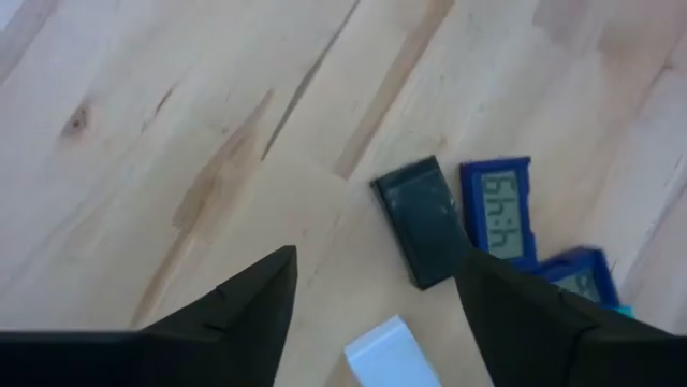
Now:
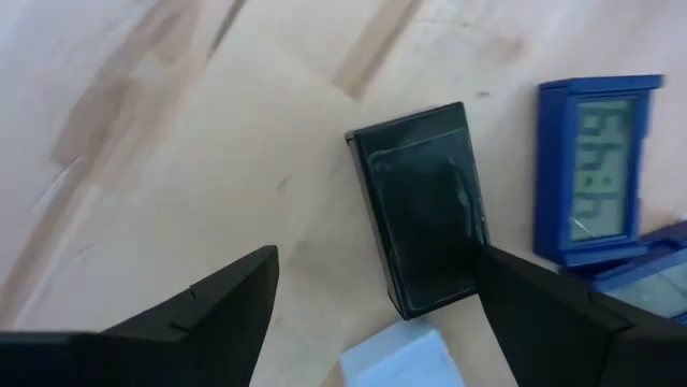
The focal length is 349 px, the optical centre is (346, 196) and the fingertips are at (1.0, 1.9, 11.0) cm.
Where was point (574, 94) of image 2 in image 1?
[477, 169]
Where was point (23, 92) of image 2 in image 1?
[160, 188]
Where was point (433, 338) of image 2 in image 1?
[402, 327]
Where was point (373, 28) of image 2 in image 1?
[355, 137]
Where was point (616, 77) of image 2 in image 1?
[503, 159]
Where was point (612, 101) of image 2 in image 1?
[503, 172]
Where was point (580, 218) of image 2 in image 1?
[495, 247]
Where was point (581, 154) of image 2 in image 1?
[488, 205]
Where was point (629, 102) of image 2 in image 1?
[515, 173]
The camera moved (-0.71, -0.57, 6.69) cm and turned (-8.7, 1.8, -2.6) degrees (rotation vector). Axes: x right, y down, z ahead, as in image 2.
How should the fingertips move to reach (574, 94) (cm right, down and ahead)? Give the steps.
In image 1: (477, 169)
Lens distortion: small
Corrected for the turn = (477, 169) rotated by (8.7, -1.8, 2.6) degrees = (470, 121)
Shift in x = 470 − 574 = -104 px
Pixels from centre = 470 − 346 = 124 px
Depth = (focal length × move right − pixels from centre × move ahead) / shift = (349 × (-0.71) − 124 × 6.69) / (-104) = (-247.79 − 829.56) / (-104) = -1077.35 / (-104) = 10.4 cm
Right of the camera = (x − centre x) × depth / focal length = (574 − 346) × 10.4 / 349 = 6.8 cm
Down from the camera = (y − centre y) × depth / focal length = (94 − 196) × 10.4 / 349 = -3.0 cm
Offset = (right, down, depth) − fingertips = (6.8, -3.0, 10.4) − (1.0, 1.9, 11.0) = (5.8, -4.9, -0.6) cm
Would the fingertips close on that exact spot? no
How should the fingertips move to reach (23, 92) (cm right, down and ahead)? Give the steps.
In image 1: (160, 188)
Lens distortion: small
Corrected for the turn = (160, 188) rotated by (8.7, -1.8, 2.6) degrees = (144, 125)
Shift in x = 144 − 23 = 121 px
Pixels from centre = 144 − 346 = -202 px
Depth = (focal length × move right − pixels from centre × move ahead) / shift = (349 × (-0.71) − (-202) × 6.69) / 121 = (-247.79 − (-1351.38)) / 121 = 1103.59 / 121 = 9.1 cm
Right of the camera = (x − centre x) × depth / focal length = (23 − 346) × 9.1 / 349 = -8.4 cm
Down from the camera = (y − centre y) × depth / focal length = (92 − 196) × 9.1 / 349 = -2.7 cm
Offset = (right, down, depth) − fingertips = (-8.4, -2.7, 9.1) − (1.0, 1.9, 11.0) = (-9.4, -4.6, -1.9) cm
Would the fingertips close on that exact spot? no
